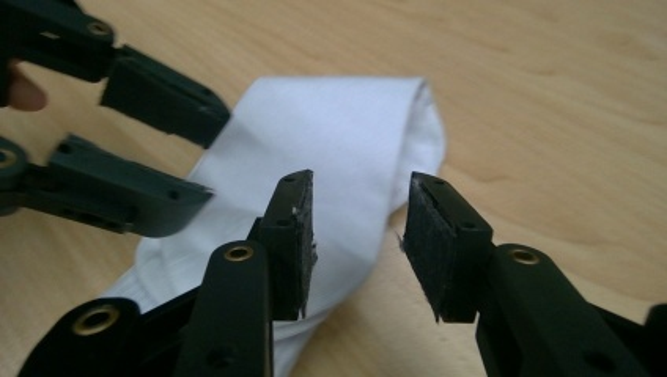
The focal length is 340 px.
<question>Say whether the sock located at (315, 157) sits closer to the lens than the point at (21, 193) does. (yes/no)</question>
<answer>no</answer>
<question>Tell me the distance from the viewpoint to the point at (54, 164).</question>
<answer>85 mm</answer>
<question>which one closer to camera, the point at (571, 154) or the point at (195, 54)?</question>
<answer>the point at (571, 154)</answer>
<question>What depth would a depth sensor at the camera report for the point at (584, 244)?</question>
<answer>157 mm</answer>
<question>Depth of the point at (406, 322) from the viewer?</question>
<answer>137 mm</answer>
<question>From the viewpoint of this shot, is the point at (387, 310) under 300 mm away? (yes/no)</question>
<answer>yes</answer>
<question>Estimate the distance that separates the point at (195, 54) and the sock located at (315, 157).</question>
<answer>129 mm</answer>
